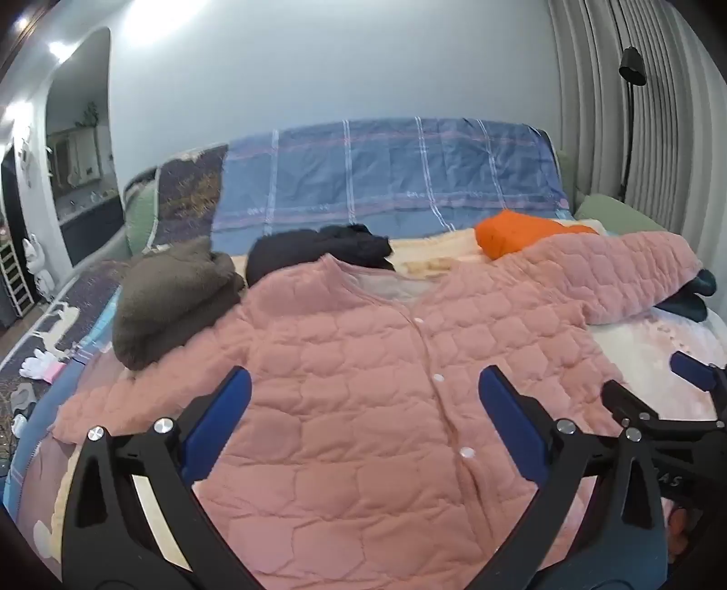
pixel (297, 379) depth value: 11 in
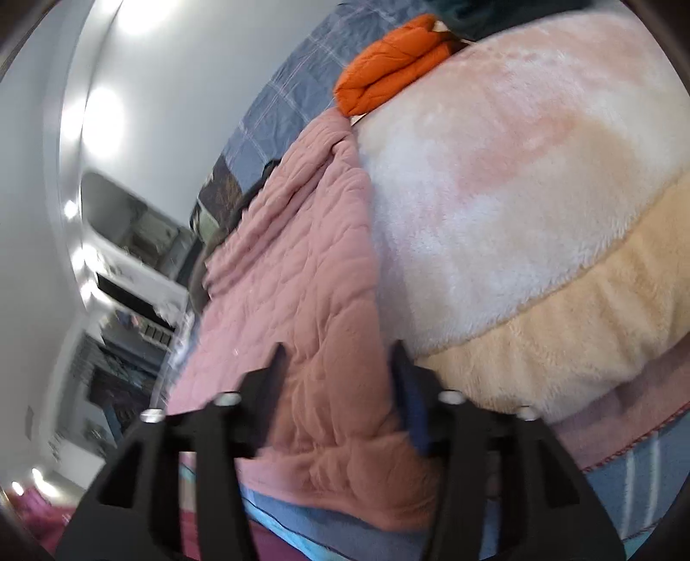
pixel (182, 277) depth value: 121 in
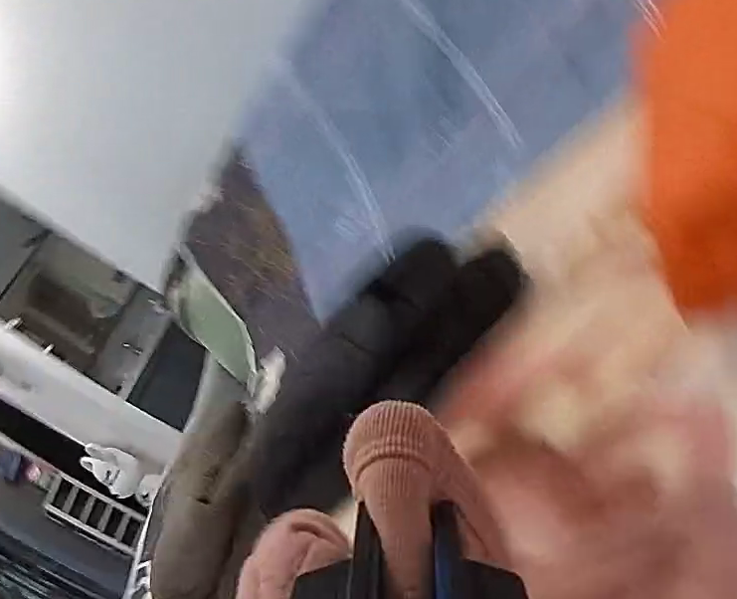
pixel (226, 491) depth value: 23 in
